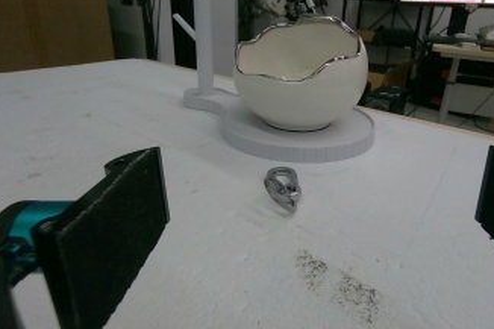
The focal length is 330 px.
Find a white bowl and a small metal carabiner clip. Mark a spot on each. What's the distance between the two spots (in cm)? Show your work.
White bowl: pixel (300, 64), depth ≈ 37.8 cm
Small metal carabiner clip: pixel (285, 191), depth ≈ 24.3 cm
Gap across the image ≈ 12.8 cm
Depth gap = 37.8 − 24.3 = 13.5 cm
Straight-line distance = √(gap across the image² + depth gap²) = √(12.8² + 13.5²) = 18.6 cm
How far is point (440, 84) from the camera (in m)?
2.53
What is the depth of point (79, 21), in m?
1.83
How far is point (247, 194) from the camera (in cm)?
24.4
